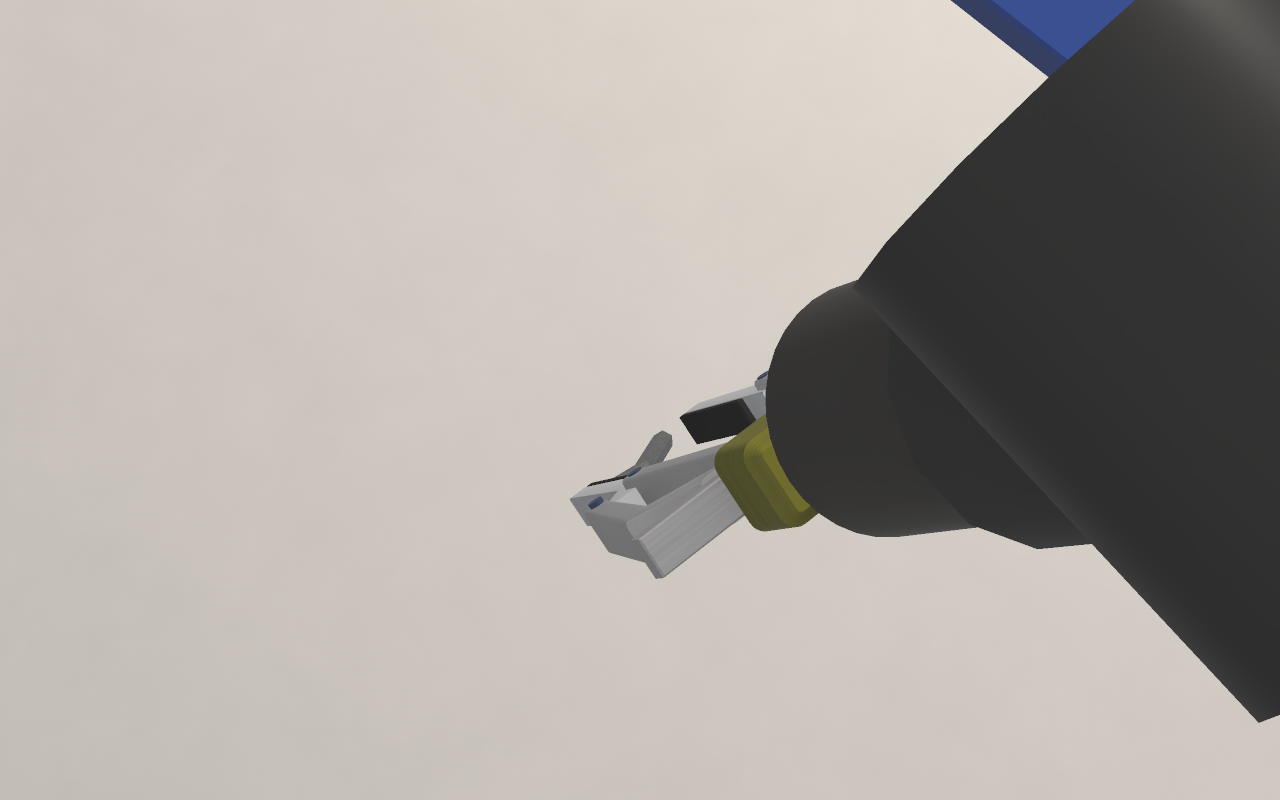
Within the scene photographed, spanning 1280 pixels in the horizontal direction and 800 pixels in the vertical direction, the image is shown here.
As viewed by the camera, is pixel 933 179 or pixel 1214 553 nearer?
pixel 1214 553

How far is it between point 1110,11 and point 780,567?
663 mm

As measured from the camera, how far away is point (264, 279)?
161.2 centimetres

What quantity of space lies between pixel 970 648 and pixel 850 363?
1111 mm

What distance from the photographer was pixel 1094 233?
14.56 inches

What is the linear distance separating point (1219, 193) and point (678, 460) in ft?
0.835

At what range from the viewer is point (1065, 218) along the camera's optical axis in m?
0.371

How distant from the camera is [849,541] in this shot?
1.582m

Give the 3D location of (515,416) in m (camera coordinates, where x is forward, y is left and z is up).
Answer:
(1.596, 0.091, -0.012)

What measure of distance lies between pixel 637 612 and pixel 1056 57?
68.2cm

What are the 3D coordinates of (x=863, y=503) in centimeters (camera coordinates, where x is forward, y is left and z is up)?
(51.0, -5.2, -2.4)

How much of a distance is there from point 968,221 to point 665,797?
121.6cm

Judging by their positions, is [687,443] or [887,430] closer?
[887,430]

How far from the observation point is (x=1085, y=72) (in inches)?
14.49

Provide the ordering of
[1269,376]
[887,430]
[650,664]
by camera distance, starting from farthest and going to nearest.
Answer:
[650,664]
[887,430]
[1269,376]

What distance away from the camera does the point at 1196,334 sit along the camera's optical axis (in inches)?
14.44

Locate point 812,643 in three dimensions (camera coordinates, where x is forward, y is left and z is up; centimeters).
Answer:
(157.0, -12.4, -17.5)

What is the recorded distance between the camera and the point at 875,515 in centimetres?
51.3

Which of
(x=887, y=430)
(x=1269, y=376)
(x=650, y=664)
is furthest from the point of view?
(x=650, y=664)

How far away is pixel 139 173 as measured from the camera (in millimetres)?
1624

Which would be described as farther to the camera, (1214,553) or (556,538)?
(556,538)

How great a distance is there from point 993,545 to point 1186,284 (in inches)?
48.52

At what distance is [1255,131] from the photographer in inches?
14.44
